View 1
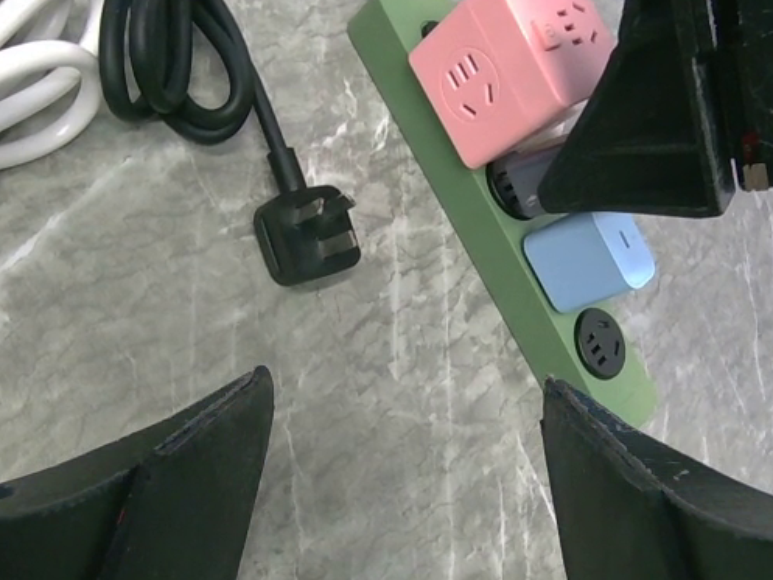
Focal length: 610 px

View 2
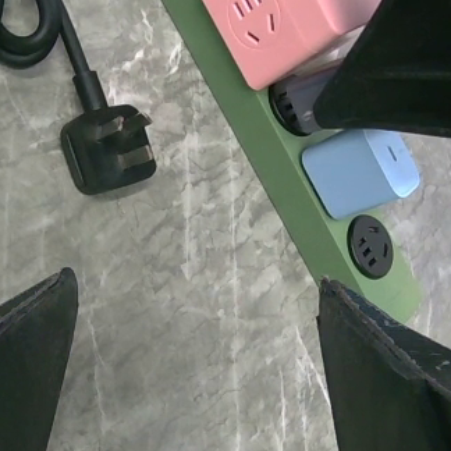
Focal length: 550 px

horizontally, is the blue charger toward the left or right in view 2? Right.
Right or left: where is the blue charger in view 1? Right.
